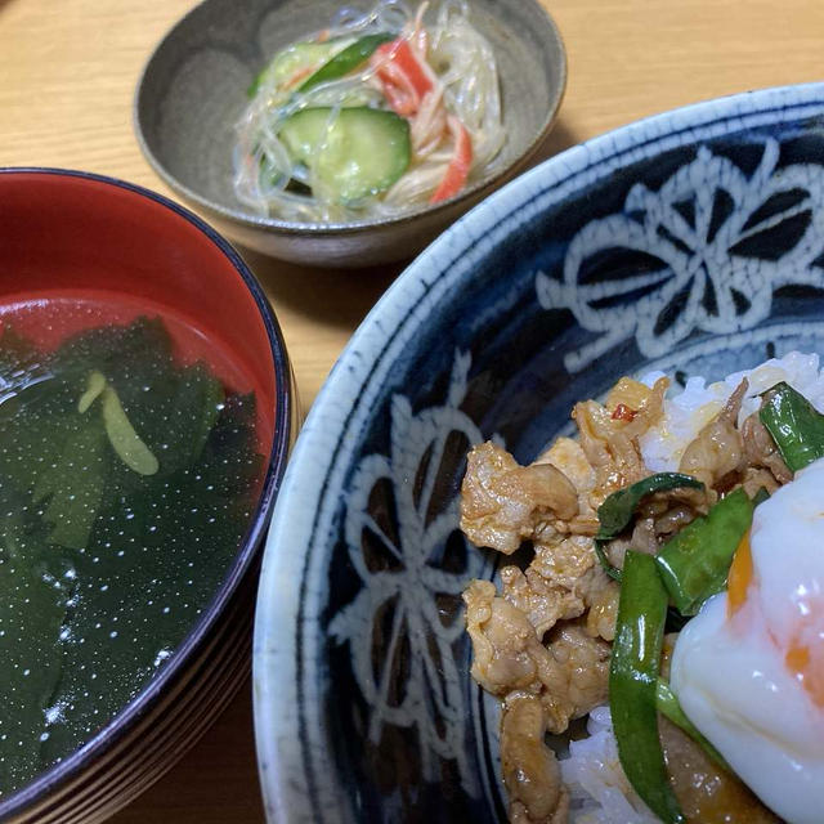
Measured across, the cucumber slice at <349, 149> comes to 1.4 inches.
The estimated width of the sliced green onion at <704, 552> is 0.4 inches.
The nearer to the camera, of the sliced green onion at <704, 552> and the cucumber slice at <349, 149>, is the sliced green onion.
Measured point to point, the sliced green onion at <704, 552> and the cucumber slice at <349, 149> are 6.7 inches apart.
